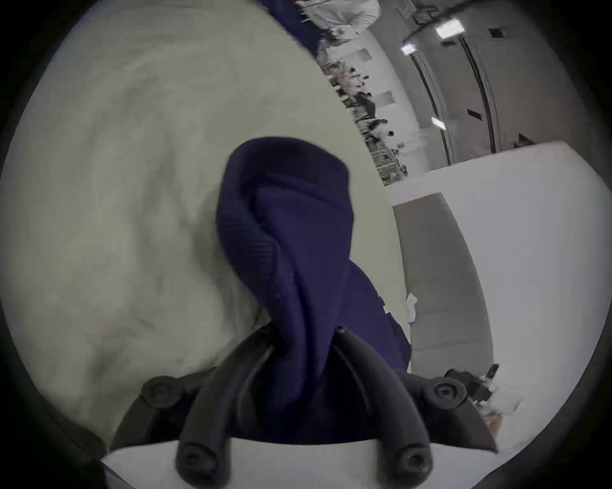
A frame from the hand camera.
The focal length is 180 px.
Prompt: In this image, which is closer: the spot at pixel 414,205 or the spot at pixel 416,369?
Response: The spot at pixel 416,369, I think.

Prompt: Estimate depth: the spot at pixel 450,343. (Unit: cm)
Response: Estimated at 51.3 cm.

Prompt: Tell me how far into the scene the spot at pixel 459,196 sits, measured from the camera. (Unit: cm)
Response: Approximately 100.1 cm.

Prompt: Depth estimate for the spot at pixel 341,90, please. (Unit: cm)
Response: That's 498.8 cm.

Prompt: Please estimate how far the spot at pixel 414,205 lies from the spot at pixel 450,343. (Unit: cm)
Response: Somewhere around 89.0 cm.

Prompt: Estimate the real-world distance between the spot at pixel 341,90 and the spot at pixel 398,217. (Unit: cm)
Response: It comes to 678.7 cm.

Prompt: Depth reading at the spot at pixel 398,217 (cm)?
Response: The camera is 109.9 cm from the spot at pixel 398,217.

